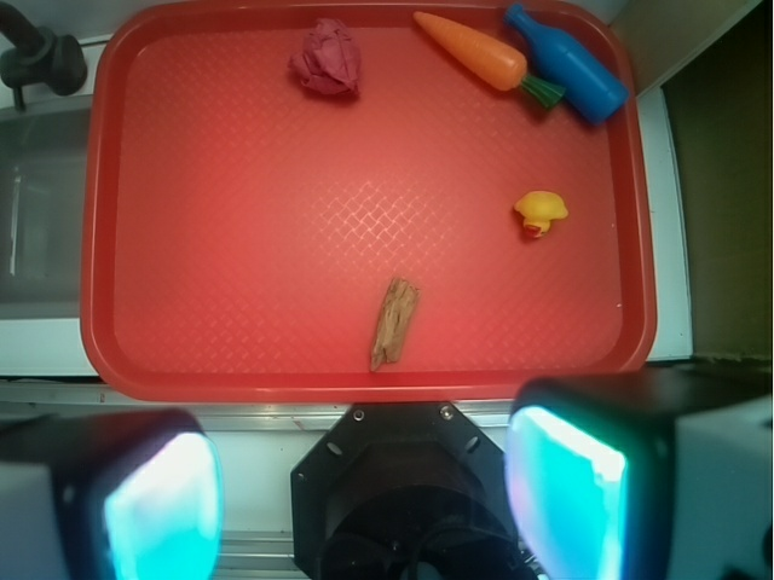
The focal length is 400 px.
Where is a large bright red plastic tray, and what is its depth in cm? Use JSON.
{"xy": [241, 241], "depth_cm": 29.1}
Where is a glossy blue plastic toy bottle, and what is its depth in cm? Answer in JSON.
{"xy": [571, 62], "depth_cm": 27.2}
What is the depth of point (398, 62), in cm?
30.1
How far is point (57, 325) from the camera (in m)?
0.30
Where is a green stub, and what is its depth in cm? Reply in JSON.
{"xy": [543, 91], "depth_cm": 28.3}
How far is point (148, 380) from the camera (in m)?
0.28
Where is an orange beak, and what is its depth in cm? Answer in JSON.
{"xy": [535, 230], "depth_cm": 28.5}
